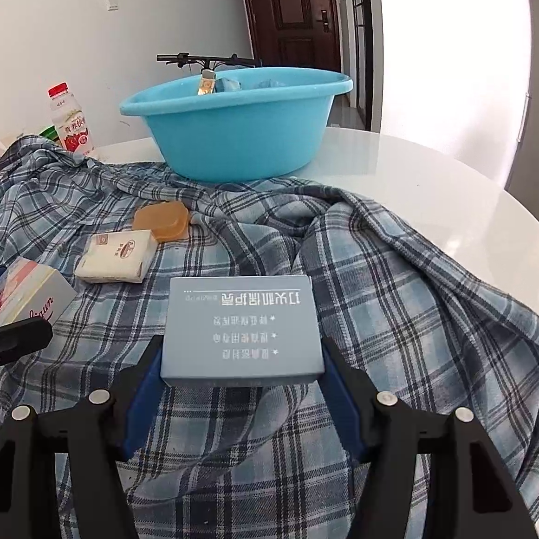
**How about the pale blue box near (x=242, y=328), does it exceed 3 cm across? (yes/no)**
Yes

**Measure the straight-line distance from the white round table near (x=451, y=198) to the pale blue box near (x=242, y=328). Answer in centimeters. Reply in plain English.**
They're about 34.2 cm apart.

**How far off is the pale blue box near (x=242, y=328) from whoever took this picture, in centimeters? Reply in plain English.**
Roughly 10.9 cm from the viewpoint.

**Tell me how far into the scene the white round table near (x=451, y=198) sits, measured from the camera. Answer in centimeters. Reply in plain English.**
About 28.5 cm from the camera.

